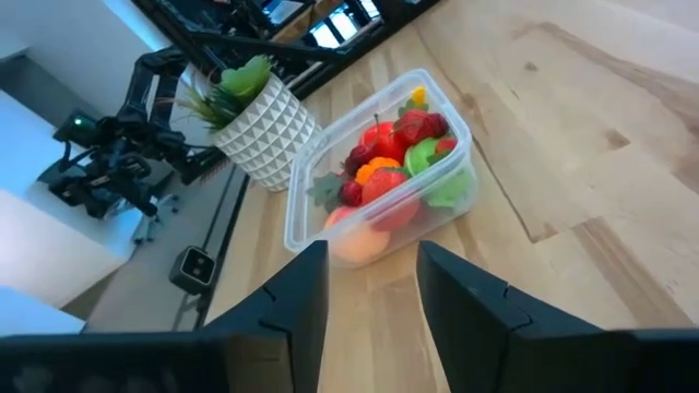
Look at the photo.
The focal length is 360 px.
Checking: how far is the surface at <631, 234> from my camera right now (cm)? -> That's 20.3 cm.
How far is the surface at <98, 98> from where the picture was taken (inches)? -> It's 133.4 in away.
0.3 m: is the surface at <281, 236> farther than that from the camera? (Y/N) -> Y
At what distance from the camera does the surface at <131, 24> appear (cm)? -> It's roughly 314.1 cm from the lens.
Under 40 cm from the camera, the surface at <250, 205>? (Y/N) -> N
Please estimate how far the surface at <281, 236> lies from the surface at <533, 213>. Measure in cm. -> Looks like 29.1 cm.
